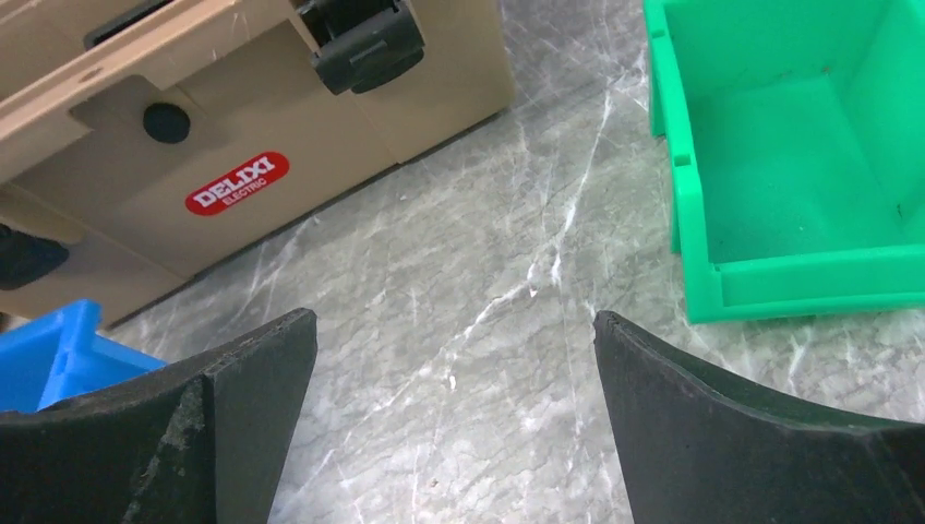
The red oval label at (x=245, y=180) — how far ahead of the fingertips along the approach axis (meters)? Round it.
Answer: 0.17 meters.
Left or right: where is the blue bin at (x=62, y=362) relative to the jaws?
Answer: Left.
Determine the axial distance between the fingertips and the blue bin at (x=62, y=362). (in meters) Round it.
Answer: 0.03 meters.
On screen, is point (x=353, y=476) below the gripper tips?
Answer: Yes.
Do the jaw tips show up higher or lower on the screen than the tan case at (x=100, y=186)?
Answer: Lower.
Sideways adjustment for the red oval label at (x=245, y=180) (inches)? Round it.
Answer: 6 inches left.
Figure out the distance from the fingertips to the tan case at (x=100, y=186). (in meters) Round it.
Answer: 0.27 meters.
